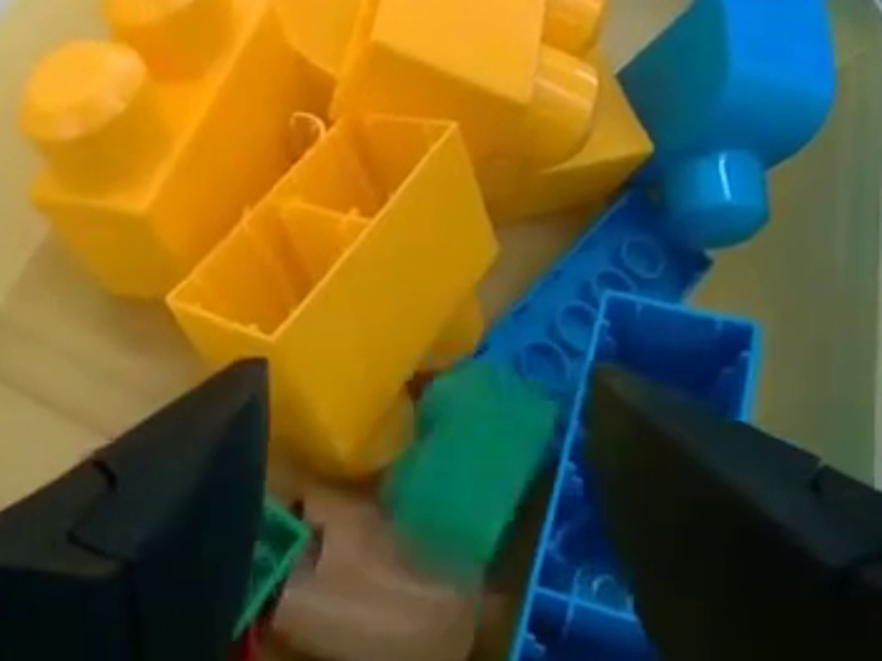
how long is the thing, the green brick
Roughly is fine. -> 46 mm.
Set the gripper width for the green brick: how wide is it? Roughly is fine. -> 24 mm.
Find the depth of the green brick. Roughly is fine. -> 162 mm.
